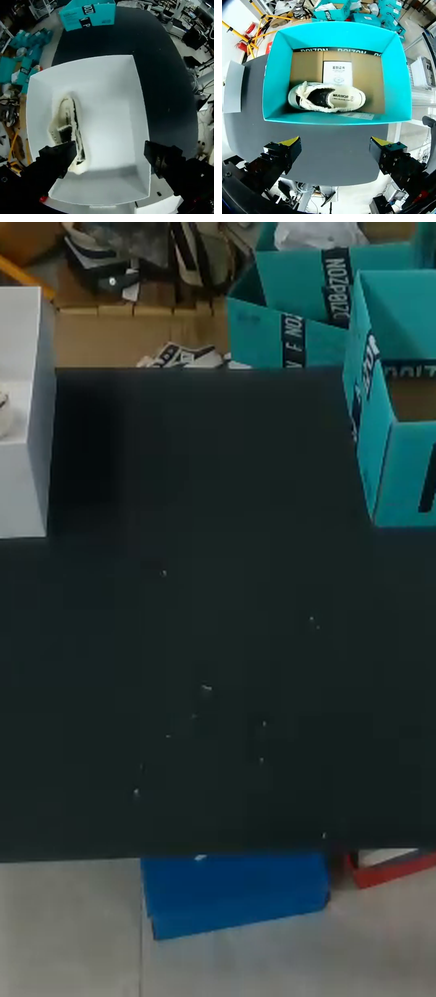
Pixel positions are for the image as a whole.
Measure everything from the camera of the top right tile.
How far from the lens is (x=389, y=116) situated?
0.929ft

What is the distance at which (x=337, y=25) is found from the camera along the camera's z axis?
0.202 m

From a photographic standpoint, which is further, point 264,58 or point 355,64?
point 264,58

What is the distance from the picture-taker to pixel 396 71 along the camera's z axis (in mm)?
237

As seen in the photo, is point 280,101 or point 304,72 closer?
point 280,101

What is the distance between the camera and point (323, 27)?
0.700ft

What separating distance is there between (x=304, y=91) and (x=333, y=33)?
21.4 centimetres

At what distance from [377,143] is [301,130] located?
12.55 inches

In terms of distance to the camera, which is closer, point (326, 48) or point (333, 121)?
point (333, 121)

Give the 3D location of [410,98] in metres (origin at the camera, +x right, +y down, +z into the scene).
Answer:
(0.220, -0.022, 0.182)

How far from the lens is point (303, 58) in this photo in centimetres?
34.6

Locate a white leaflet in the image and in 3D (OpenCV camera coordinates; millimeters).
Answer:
(337, 72), at (32, -130, 342)

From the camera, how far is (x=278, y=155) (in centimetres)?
6.9

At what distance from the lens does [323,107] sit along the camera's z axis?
0.238 meters

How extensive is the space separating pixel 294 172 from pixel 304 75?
0.461 meters

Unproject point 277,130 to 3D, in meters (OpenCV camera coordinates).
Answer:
(-0.234, 0.104, 0.367)

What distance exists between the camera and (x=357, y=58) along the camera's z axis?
0.330 m

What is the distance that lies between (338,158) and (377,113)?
0.243 metres
